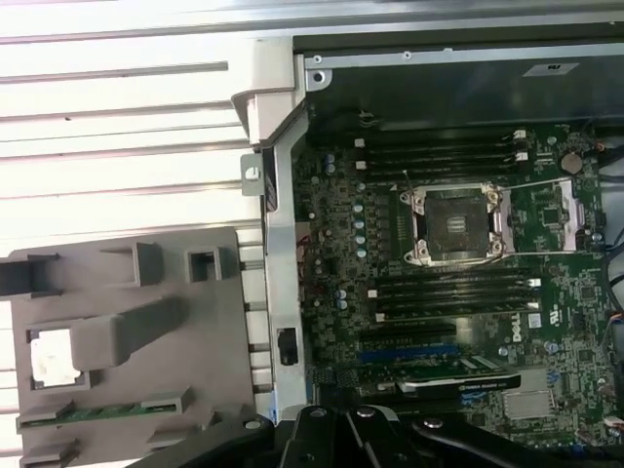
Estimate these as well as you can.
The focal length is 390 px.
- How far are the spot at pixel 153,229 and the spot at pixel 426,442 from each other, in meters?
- The distance of the spot at pixel 153,229 from the spot at pixel 426,442 is about 0.332 m.
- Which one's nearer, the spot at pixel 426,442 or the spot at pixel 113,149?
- For the spot at pixel 426,442 versus the spot at pixel 113,149, closer to the camera is the spot at pixel 426,442.
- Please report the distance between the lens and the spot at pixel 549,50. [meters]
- Measured from the camera, the spot at pixel 549,50 is 0.215 m away.
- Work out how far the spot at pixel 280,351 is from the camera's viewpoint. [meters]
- The depth of the spot at pixel 280,351 is 0.205 m.
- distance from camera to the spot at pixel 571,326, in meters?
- The range from the camera to the spot at pixel 571,326 is 0.361 m.
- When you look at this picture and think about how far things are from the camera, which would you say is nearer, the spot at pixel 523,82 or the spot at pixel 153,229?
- Of the spot at pixel 523,82 and the spot at pixel 153,229, the camera is closer to the spot at pixel 523,82.
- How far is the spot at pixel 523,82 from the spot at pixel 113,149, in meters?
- Taking depth into account, the spot at pixel 523,82 and the spot at pixel 113,149 are 0.360 m apart.
